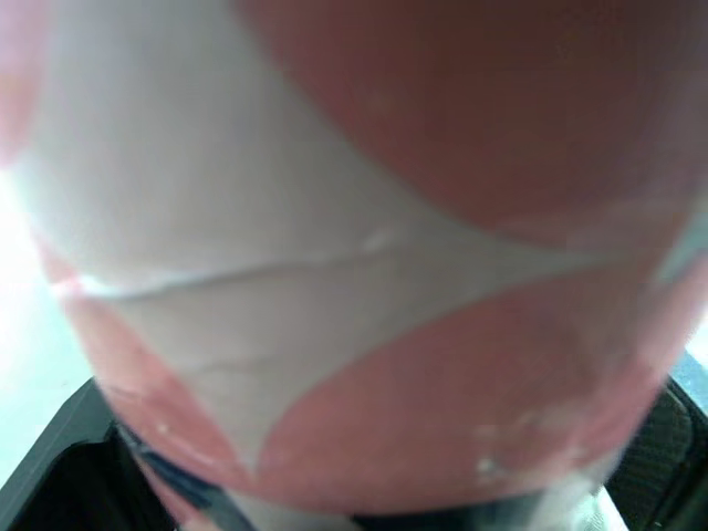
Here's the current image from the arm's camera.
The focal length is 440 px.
Along the camera's viewing axis, pixel (365, 354) is 67 millimetres out.
From where the picture was taken, pixel (555, 282) is about 78 millimetres away.
A straight line from pixel (304, 288) to pixel (571, 189) would be 55 millimetres long.
The camera sees pixel (304, 288) at a depth of 72 millimetres.
Pixel (519, 164) is at a depth of 79 millimetres.
The camera sees pixel (149, 239) at a depth of 82 millimetres.
A string stretched from pixel (555, 282) to pixel (149, 239) would measure 76 millimetres.
